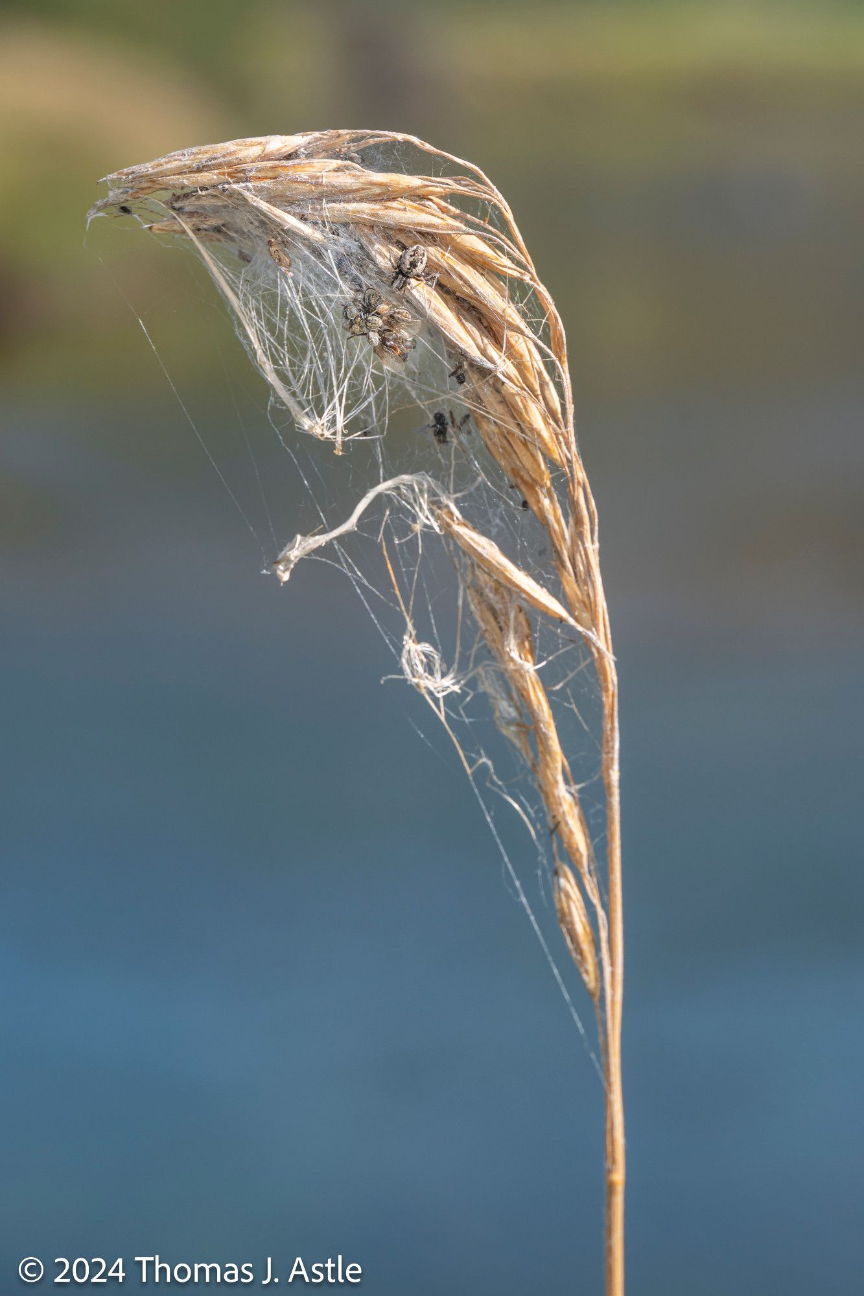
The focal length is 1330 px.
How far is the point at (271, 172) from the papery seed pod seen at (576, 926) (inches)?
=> About 2.3 inches, straight-line.
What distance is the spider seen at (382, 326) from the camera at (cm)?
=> I'd estimate 10.0 centimetres.
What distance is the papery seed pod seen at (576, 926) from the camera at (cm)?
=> About 10.0 centimetres.
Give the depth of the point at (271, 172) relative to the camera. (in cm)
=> The camera is 9.5 centimetres from the point at (271, 172).
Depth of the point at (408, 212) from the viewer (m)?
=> Looks like 0.095 metres.
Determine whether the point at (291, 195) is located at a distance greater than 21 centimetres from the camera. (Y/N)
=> N
